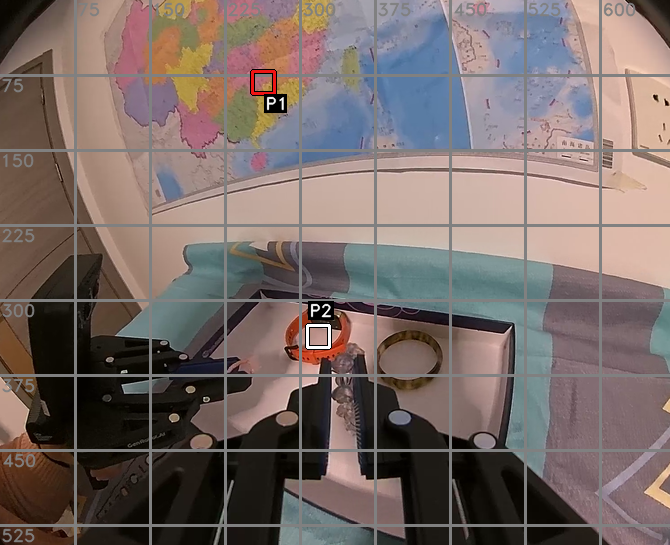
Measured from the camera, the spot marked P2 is 293 mm away.
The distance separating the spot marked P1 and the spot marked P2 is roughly 323 mm.
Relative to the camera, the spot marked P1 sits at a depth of 284 mm.
